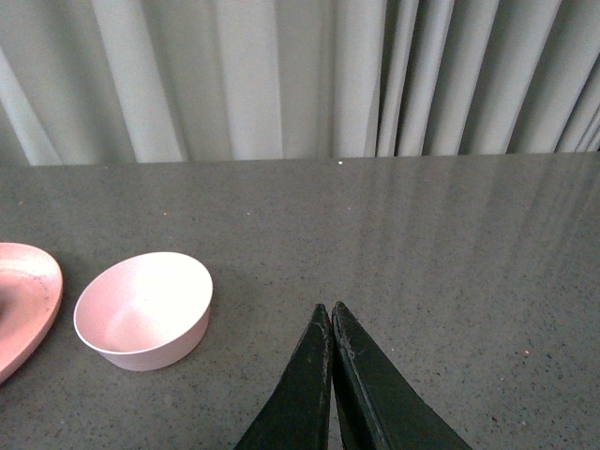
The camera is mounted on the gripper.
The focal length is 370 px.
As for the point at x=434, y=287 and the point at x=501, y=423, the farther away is the point at x=434, y=287.
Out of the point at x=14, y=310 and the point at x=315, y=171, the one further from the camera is the point at x=315, y=171.
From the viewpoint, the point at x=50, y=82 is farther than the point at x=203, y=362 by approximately 24.1 cm.
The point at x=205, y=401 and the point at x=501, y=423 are 23.1 cm apart.
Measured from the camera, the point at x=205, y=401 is 29.9 cm away.
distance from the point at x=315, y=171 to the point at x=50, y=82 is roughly 43.5 cm
